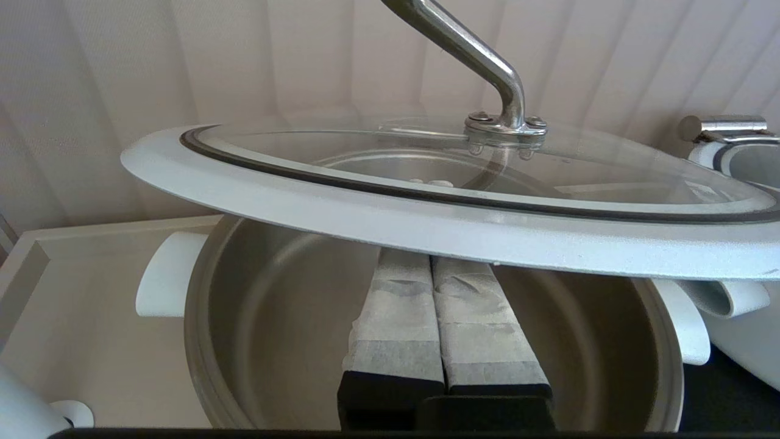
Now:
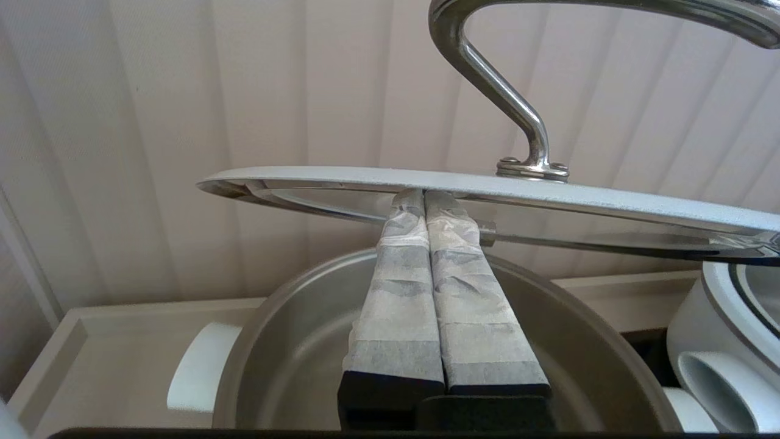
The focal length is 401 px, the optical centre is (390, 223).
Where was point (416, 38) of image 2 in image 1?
out of view
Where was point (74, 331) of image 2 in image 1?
[32, 252]
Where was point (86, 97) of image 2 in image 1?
out of view
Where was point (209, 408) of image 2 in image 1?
[181, 313]
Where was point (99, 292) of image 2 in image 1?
[55, 213]
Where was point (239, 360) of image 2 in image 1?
[208, 262]
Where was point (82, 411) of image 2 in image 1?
[51, 330]
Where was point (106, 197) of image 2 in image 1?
[43, 101]
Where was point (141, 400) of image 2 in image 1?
[113, 318]
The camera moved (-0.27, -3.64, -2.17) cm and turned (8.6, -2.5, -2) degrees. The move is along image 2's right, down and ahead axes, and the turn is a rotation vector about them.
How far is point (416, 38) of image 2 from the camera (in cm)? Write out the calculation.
In image 1: out of view, so can't triangulate
Depth by eye ≈ 36.7 cm
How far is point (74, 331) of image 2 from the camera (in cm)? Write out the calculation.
In image 1: (32, 252)
Lens distortion: small
With the camera's turn undone = (32, 252) rotated by (-8.6, 2.5, 2) degrees = (54, 299)
Shift in y = 299 - 331 = -32 px
Pixels from centre = 299 - 223 = 76 px
Depth = (focal length · move down - pixels from centre · move ahead) / shift = (401 · (-3.64) - 76 · (-2.17)) / (-32) = (-1459.64 - (-164.92)) / (-32) = -1294.72 / (-32) = 40.5 cm
